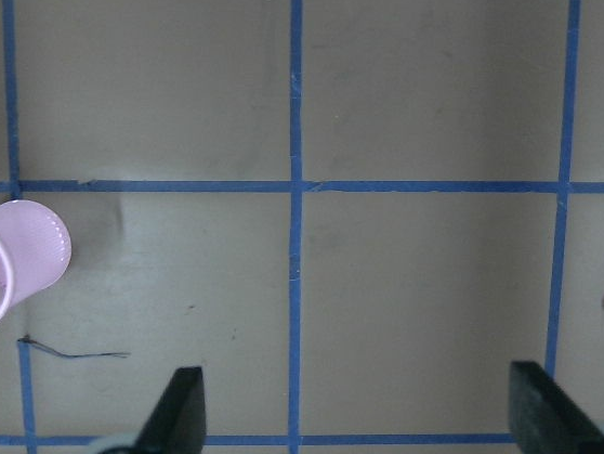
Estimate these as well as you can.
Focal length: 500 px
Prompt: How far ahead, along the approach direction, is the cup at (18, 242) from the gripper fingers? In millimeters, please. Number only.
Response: 214

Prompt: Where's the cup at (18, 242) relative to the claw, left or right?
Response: left

